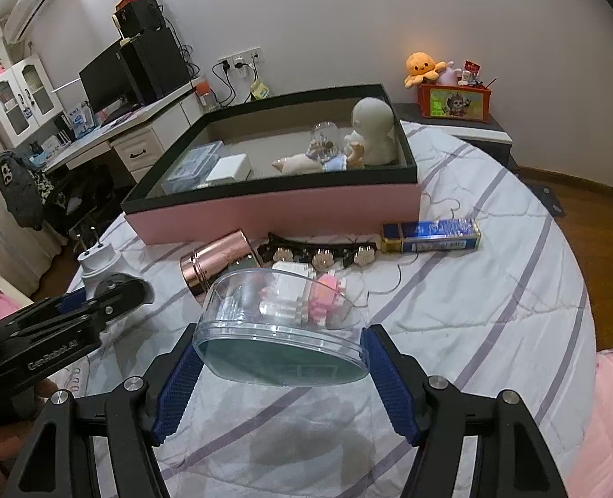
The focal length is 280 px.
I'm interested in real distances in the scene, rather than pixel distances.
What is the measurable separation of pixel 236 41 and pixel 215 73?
0.221 m

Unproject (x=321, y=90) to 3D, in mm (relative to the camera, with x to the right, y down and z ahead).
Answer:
(26, -225, 346)

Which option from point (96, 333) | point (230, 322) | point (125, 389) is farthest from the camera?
point (96, 333)

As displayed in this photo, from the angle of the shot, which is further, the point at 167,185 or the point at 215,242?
the point at 167,185

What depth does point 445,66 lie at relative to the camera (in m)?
0.876

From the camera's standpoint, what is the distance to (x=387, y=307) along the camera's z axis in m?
0.172

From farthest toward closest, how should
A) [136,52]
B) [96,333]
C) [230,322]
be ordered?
[136,52]
[96,333]
[230,322]

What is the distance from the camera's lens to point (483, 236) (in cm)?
19.2

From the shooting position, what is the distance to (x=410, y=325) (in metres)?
0.160

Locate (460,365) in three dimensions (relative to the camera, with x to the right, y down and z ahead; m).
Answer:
(0.092, 0.067, 0.133)

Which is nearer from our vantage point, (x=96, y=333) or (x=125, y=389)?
(x=125, y=389)

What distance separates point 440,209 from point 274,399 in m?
0.198

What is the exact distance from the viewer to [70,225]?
1375mm

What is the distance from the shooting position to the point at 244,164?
304mm

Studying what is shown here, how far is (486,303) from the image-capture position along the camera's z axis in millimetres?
155

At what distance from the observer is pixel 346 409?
0.438ft

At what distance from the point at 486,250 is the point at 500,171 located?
5.06 inches

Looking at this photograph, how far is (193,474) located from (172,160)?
34.5 cm

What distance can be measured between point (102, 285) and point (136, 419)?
5.57 inches

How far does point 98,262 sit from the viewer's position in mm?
153

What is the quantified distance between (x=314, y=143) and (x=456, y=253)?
0.148 m

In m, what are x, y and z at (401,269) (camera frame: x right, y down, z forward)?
(0.068, 0.014, 0.190)

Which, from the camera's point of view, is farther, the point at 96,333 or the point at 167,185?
the point at 167,185
